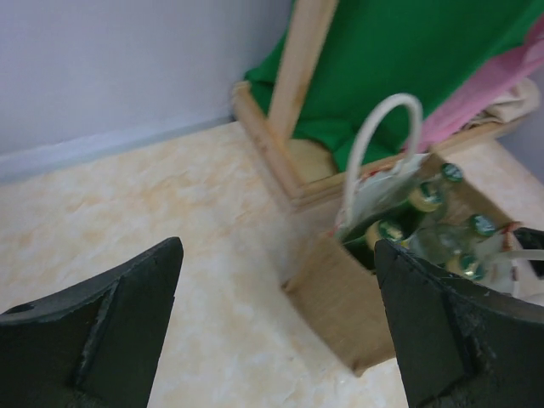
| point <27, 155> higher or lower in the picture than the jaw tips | higher |
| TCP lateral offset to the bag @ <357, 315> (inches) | 3 to the right |
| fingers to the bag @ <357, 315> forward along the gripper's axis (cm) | 5 |
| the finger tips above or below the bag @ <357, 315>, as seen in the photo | above |
